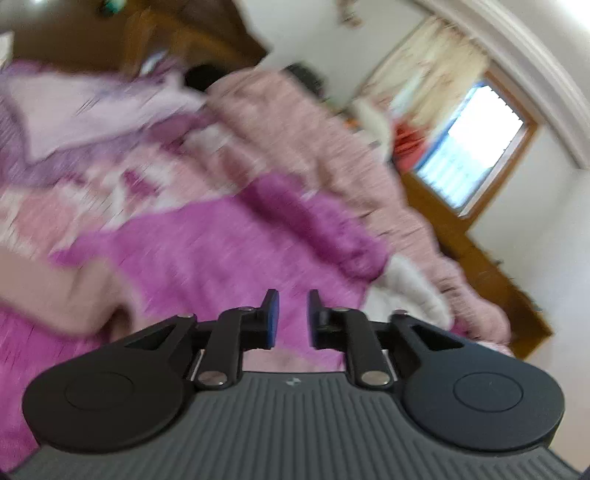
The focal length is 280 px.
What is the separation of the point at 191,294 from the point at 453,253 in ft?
7.969

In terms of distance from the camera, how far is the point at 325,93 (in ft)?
8.037

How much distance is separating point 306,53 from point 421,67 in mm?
1125

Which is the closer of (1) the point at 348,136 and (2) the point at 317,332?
(2) the point at 317,332

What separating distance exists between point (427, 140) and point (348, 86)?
94.4 centimetres

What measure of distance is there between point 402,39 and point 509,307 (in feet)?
9.043

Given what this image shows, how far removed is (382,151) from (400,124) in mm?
391

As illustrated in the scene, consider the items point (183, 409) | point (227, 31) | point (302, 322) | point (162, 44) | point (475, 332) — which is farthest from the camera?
point (227, 31)

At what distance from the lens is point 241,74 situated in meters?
0.993

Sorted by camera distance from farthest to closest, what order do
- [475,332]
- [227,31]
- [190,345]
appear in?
1. [227,31]
2. [475,332]
3. [190,345]

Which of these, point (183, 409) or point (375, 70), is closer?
point (183, 409)

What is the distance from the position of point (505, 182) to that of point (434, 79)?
1.301 metres

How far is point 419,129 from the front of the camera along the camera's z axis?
2.200 meters

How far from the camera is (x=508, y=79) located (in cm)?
189.0

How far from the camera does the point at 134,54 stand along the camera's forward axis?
29.23 inches

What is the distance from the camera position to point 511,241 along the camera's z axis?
2.349 m

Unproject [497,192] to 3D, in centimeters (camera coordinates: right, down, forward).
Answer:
(213.2, -42.0, 232.2)

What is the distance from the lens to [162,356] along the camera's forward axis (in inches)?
2.55

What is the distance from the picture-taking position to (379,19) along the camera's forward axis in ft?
7.065

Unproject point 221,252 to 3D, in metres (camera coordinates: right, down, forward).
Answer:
(-0.134, 0.037, 0.489)

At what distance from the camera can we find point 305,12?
1.701 meters

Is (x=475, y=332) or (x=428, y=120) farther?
(x=428, y=120)

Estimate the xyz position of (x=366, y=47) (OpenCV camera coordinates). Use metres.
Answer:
(0.729, -1.881, 2.287)
